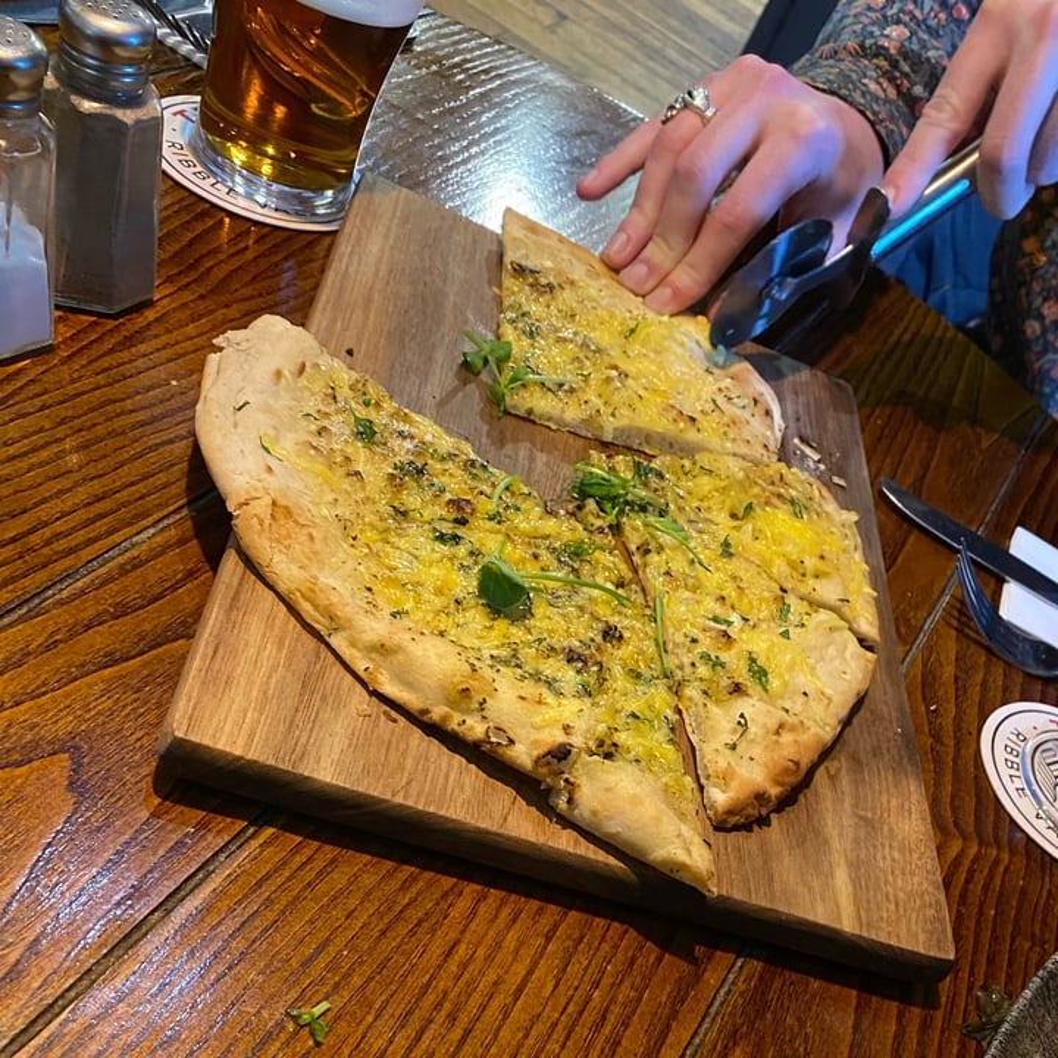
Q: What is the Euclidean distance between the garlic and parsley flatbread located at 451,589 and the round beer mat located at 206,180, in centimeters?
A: Roughly 25.8 cm
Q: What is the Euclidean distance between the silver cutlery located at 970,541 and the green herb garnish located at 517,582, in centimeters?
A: Roughly 28.7 cm
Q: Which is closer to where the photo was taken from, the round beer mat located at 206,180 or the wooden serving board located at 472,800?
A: The wooden serving board
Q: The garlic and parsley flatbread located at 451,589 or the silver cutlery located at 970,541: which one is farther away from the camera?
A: The silver cutlery
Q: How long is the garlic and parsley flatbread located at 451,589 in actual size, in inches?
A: Roughly 10.2 in
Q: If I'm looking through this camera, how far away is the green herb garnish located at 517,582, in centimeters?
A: Roughly 62.7 cm
